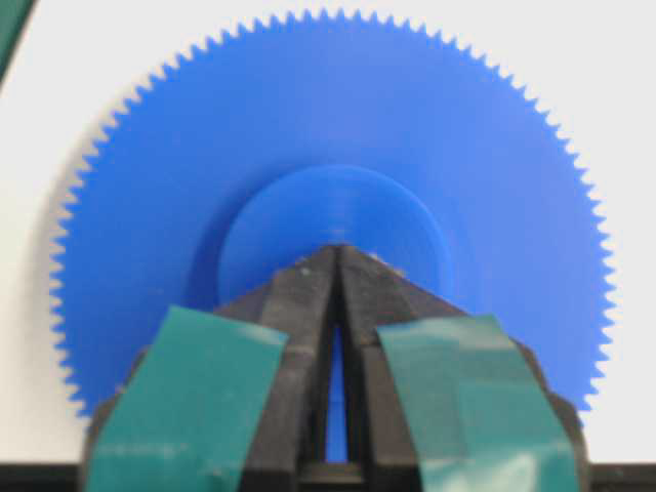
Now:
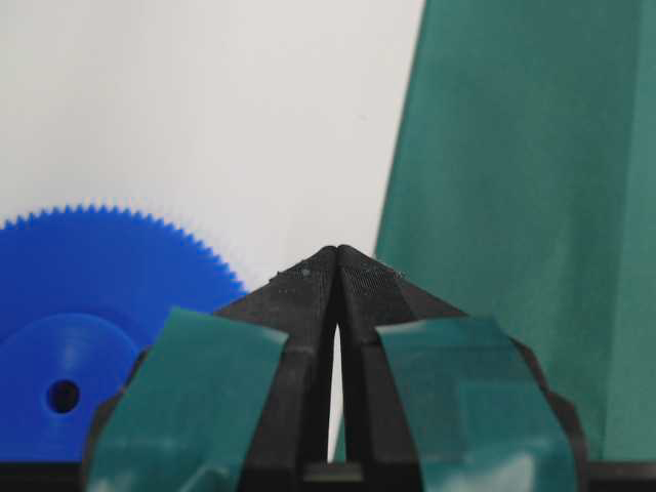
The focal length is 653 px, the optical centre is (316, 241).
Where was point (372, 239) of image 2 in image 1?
out of view
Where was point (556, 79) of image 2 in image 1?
out of view
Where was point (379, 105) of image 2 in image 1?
out of view
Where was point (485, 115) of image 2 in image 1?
out of view
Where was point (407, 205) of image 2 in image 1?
out of view
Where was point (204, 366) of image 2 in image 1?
on the gripper
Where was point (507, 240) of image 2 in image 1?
out of view
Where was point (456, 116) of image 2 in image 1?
out of view
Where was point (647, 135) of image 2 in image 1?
out of view
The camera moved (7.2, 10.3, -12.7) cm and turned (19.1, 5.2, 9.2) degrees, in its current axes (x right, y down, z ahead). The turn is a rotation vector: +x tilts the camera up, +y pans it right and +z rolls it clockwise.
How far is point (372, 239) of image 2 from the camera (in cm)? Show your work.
Match in image 1: out of view, so can't triangulate
Depth by eye ≈ 27.6 cm
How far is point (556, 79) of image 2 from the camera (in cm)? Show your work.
Match in image 1: out of view, so can't triangulate
Depth by eye ≈ 31.0 cm
